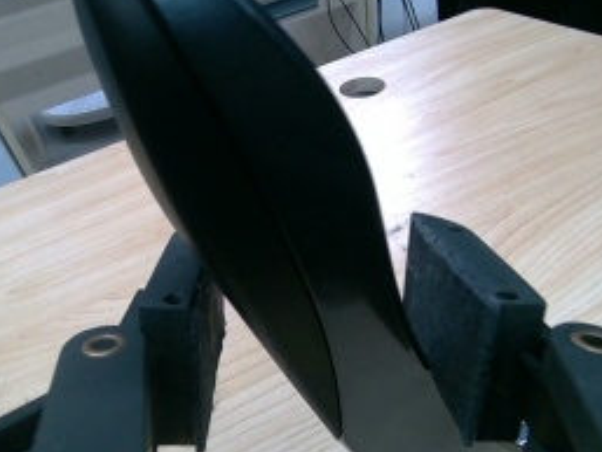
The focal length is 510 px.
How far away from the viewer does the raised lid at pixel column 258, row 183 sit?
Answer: About 2.4 in
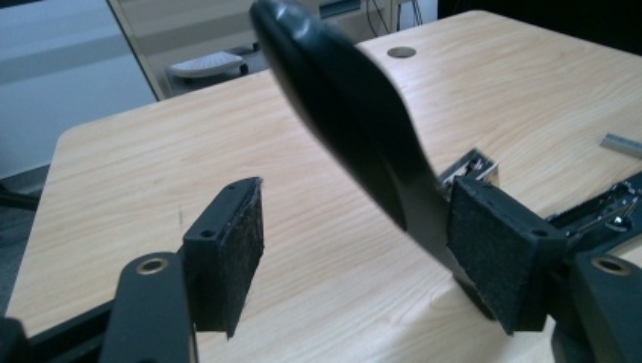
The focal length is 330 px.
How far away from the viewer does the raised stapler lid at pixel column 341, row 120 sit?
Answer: About 3.3 in
